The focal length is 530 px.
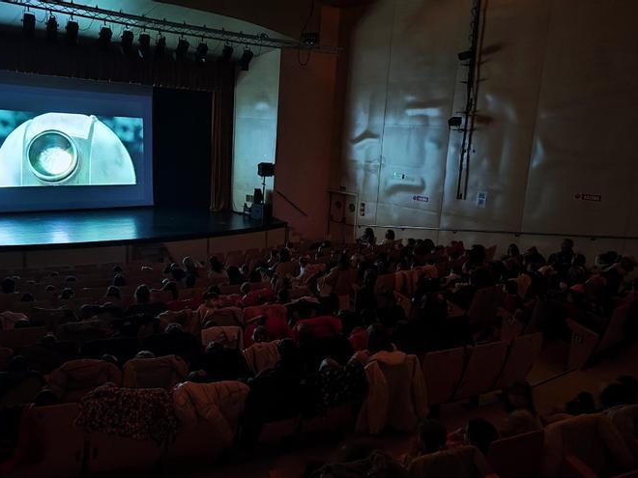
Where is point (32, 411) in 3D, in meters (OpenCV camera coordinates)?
(-1.65, 1.00, 2.93)

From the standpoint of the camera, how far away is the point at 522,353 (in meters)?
4.64

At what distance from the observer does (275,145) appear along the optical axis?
46.7 ft

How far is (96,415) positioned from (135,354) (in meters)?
1.31

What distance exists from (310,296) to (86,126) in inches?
380

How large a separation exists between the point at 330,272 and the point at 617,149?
5.58 meters

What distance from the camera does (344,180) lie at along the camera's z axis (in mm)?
14903

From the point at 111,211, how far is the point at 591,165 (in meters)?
11.2

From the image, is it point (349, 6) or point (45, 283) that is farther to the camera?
point (349, 6)

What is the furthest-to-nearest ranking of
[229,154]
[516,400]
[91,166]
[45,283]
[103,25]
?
[229,154] > [91,166] > [103,25] > [45,283] > [516,400]

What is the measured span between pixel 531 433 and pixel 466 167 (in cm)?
932

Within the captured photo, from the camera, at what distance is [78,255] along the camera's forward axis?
10017mm

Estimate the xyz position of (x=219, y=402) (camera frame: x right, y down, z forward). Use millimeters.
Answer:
(-627, 1031, 3294)

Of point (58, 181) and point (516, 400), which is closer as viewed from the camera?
point (516, 400)

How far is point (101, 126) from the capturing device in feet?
44.2

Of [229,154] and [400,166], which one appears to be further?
[229,154]

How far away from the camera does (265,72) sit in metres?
14.3

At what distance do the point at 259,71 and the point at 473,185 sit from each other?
6704 millimetres

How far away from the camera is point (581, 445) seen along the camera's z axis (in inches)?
125

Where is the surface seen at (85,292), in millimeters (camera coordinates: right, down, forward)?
(-3012, 687, 6597)

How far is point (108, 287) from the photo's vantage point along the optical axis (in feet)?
22.5

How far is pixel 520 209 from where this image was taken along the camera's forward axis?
10.8m

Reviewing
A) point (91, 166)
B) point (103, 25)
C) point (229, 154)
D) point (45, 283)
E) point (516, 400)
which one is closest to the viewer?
point (516, 400)
